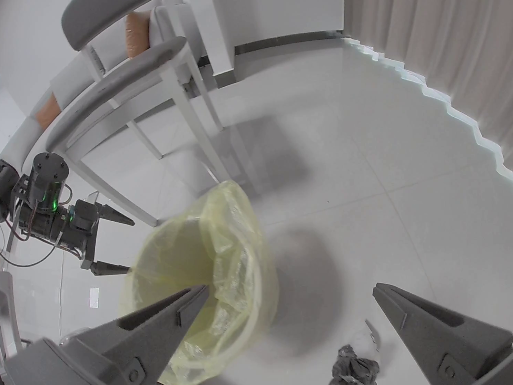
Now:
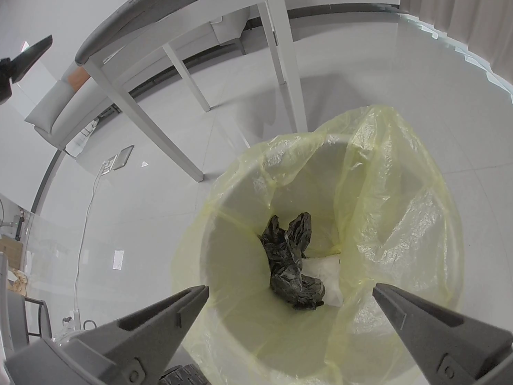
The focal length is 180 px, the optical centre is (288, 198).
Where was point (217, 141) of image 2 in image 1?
[167, 189]
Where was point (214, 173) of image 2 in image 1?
[166, 218]
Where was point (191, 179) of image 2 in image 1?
[147, 225]
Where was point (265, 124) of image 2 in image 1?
[205, 172]
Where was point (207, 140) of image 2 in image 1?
[159, 188]
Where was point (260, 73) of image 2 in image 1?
[205, 119]
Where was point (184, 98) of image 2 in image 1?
[141, 144]
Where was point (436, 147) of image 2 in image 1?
[348, 178]
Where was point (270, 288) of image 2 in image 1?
hidden
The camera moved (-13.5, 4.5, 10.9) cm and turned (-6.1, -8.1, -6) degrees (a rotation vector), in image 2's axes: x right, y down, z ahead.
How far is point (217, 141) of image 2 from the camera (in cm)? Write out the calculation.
In image 1: (167, 189)
Lens distortion: too large to triangulate
Estimated depth: about 58.0 cm
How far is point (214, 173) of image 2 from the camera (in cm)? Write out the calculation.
In image 1: (166, 218)
Lens distortion: too large to triangulate
Estimated depth: about 51.6 cm
